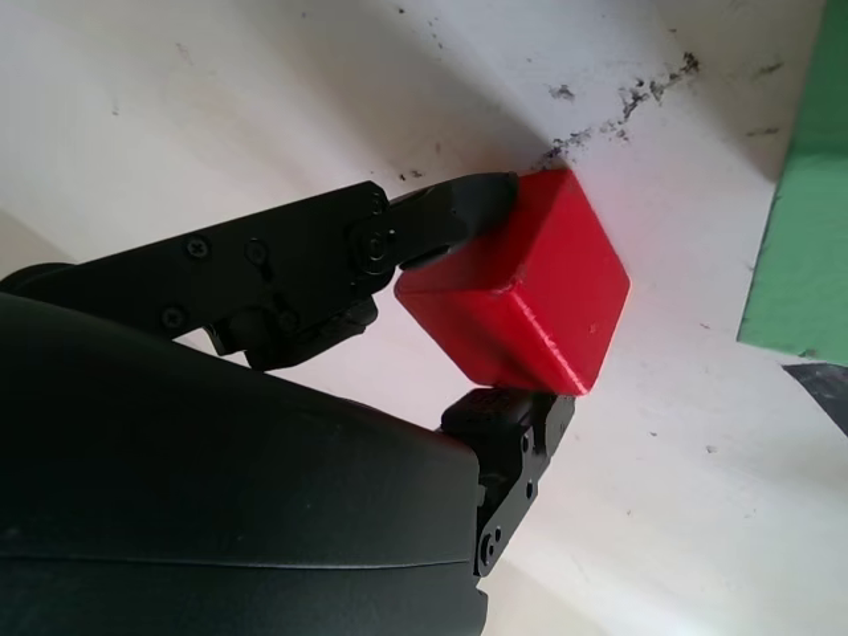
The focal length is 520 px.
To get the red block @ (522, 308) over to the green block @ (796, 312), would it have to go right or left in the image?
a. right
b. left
a
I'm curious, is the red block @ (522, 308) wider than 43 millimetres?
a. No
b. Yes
b
